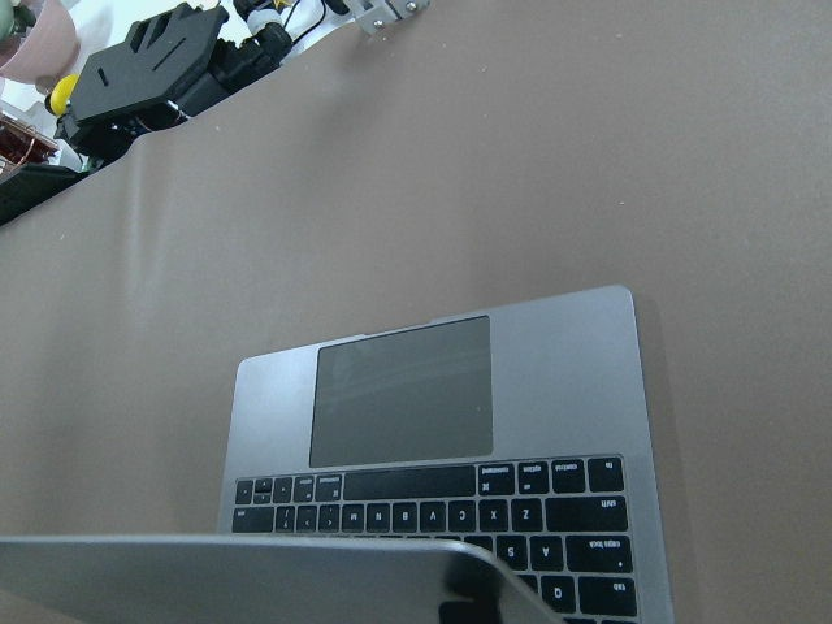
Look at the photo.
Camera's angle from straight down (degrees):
38
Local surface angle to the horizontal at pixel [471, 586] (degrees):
67
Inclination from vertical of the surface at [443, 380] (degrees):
89
